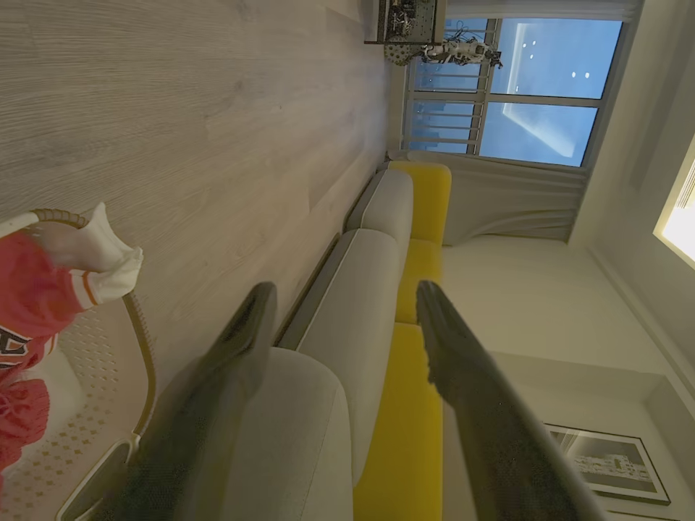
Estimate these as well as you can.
Estimate depth: pixel (454, 107).
Answer:
11.9 feet.
i need the depth for pixel (523, 166)
Answer:
11.7 feet.
which one closer to camera, pixel (392, 208) or pixel (387, 160)?
Answer:
Pixel (392, 208).
